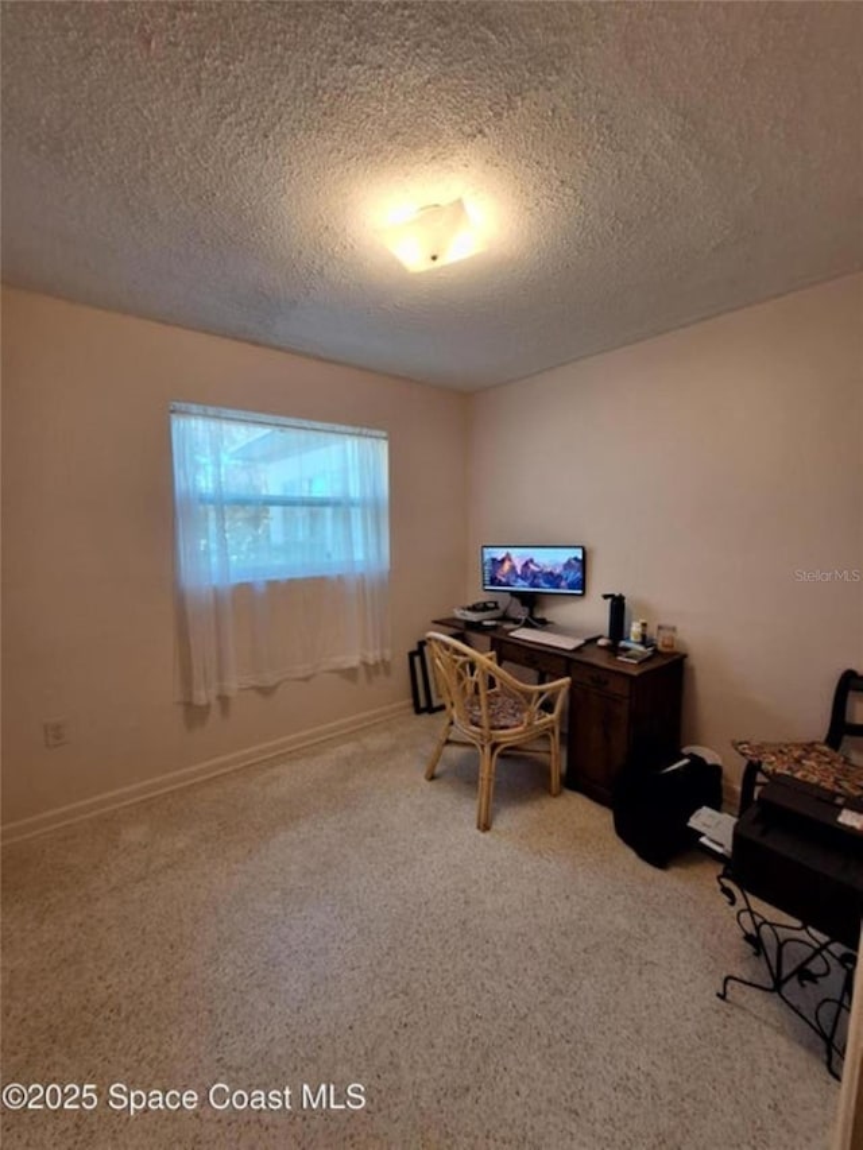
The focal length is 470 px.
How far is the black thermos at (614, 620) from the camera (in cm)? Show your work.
Edges: (613, 593), (618, 646)
Physical size across the line of sight ≈ 28.7 cm
Size in pixels = √((618 − 613)² + (646 − 593)²) = 53 px
Distance from the camera = focal length × physical size ÷ size in pixels = 470 × 28.7 ÷ 53 = 254.5 cm
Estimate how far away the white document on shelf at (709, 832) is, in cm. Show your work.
Edges: (687, 822), (733, 837)
Physical size across the line of sight ≈ 16.6 cm
Size in pixels = √((733 − 687)² + (837 − 822)²) = 48 px
Distance from the camera = focal length × physical size ÷ size in pixels = 470 × 16.6 ÷ 48 = 162.5 cm
